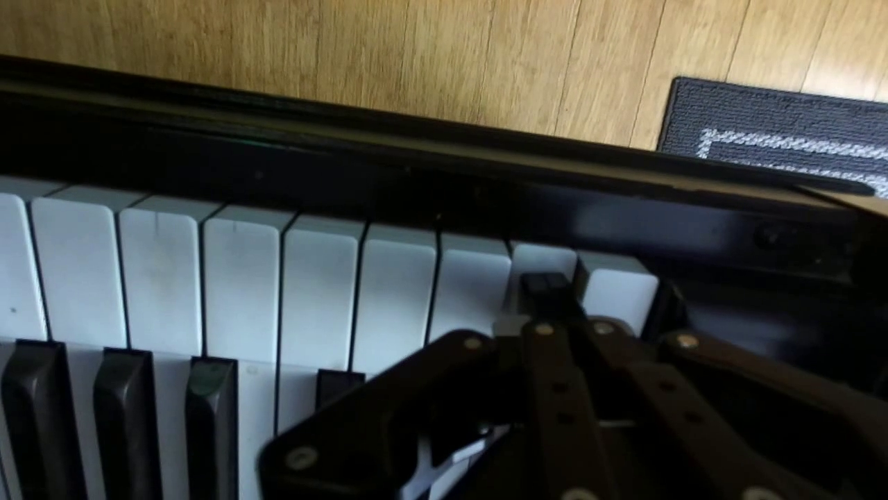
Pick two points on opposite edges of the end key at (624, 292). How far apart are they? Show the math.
Actual size ≈ 2.6 cm
Opposite edges: (578, 274), (652, 303)
Size in the image = √((652 − 578)² + (303 − 274)²) = 79 px
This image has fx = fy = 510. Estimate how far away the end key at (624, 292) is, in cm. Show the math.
Distance from the camera = focal length × actual size / size in the image = 510 × 2.6 / 79 = 16.8 cm
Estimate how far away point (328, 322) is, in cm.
16.9
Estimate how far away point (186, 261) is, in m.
0.158
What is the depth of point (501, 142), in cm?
20.9
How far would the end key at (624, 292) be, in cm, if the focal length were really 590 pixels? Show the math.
Distance from the camera = focal length × actual size / size in the image = 590 × 2.6 / 79 = 19.4 cm
